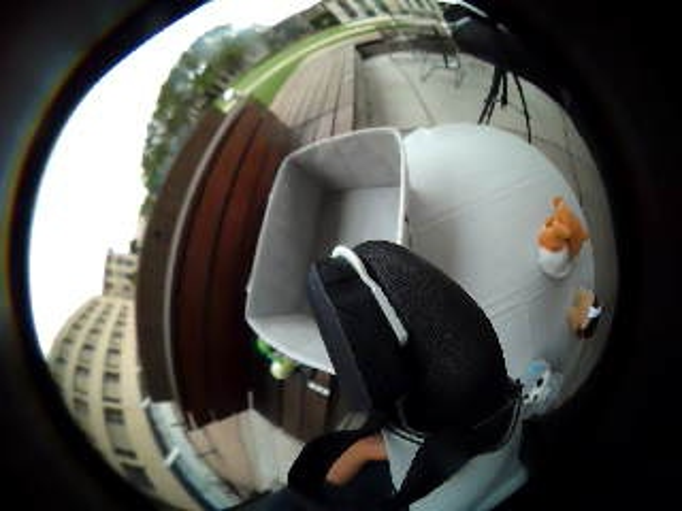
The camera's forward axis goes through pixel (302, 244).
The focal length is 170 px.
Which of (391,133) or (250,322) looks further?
(250,322)

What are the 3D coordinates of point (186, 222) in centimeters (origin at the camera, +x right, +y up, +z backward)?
(-67.9, 13.0, -83.4)

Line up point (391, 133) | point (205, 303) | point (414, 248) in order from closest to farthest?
point (391, 133), point (414, 248), point (205, 303)

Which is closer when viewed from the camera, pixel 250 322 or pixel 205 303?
pixel 250 322

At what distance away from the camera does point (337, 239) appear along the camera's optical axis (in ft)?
1.273

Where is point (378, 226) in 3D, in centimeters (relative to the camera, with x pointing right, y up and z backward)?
(16.0, 3.8, -33.1)

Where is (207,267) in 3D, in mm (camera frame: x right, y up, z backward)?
(-578, -137, -912)

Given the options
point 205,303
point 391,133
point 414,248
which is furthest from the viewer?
point 205,303

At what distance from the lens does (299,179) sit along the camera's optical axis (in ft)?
1.250

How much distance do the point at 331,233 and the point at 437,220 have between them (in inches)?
9.55

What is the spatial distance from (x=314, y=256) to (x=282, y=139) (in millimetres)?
1227

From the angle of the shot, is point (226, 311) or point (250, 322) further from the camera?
point (226, 311)

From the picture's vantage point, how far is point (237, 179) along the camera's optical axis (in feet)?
3.318

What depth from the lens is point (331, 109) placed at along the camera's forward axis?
3.489ft

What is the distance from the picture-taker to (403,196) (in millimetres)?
172

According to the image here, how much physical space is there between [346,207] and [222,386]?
1.418 metres

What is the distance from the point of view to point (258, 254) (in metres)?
0.328

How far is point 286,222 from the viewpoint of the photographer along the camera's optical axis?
1.200 ft

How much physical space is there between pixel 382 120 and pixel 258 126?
106.6 centimetres

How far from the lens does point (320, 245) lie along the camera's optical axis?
414mm

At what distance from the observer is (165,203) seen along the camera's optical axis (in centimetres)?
85.5

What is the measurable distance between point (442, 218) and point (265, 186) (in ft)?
3.629

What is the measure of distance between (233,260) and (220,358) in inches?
27.59
